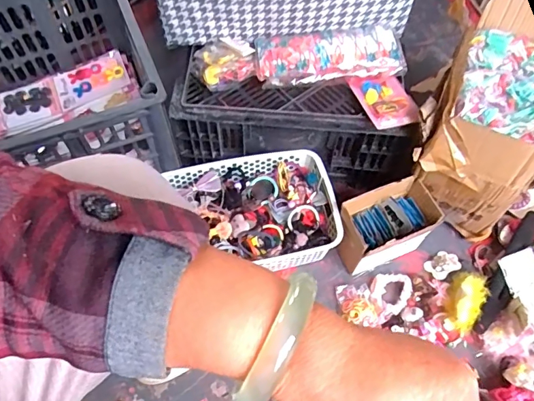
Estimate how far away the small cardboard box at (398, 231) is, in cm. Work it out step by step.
Edge pixels: (339, 255), (440, 207)
Physical size ≈ 18.7 cm
Apparent size = √((440 - 339)² + (255 - 207)²) = 112 px
Focal length ≈ 440 px
Depth = focal length · physical size / apparent size = 440 · 18.7 / 112 = 73.5 cm
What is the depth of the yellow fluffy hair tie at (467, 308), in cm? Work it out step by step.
Edge pixels: (484, 276), (459, 335)
Physical size ≈ 10.3 cm
Apparent size = √((484 - 459)² + (335 - 276)²) = 64 px
Depth = focal length · physical size / apparent size = 440 · 10.3 / 64 = 70.8 cm
